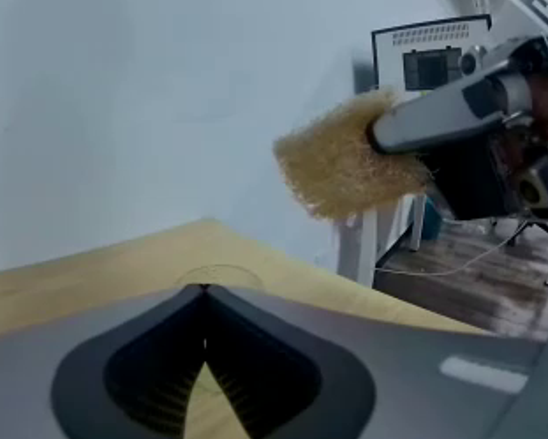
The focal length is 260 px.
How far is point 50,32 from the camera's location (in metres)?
0.266

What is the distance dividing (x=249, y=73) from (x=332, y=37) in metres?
0.459

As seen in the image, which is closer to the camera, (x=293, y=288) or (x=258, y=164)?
(x=293, y=288)

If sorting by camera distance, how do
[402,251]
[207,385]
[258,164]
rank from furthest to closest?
[402,251]
[258,164]
[207,385]

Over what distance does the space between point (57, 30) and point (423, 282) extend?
6.361 ft

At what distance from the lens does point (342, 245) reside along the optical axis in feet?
3.960

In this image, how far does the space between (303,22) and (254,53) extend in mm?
269

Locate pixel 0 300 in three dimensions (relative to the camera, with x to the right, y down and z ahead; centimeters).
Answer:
(-38.5, 15.2, 27.0)

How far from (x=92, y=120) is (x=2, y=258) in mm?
308

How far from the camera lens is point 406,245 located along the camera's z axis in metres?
1.901

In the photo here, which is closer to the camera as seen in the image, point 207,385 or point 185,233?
point 207,385

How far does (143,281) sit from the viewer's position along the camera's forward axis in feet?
1.273

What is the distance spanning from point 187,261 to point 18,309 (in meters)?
0.277

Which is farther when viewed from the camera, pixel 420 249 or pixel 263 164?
pixel 420 249

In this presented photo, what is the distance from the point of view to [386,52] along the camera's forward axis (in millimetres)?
845

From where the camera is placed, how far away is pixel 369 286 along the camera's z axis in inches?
52.80

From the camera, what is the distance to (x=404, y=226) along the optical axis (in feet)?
6.214

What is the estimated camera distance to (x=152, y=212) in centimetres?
52.7

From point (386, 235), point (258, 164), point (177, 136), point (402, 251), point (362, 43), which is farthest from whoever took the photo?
point (402, 251)

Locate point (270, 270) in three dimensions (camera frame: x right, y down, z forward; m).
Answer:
(-0.004, 0.081, 0.438)

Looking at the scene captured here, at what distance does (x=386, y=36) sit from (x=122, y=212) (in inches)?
40.34

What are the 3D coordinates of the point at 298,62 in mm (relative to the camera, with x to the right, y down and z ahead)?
(96, -468, 735)

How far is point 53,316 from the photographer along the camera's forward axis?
0.924 feet
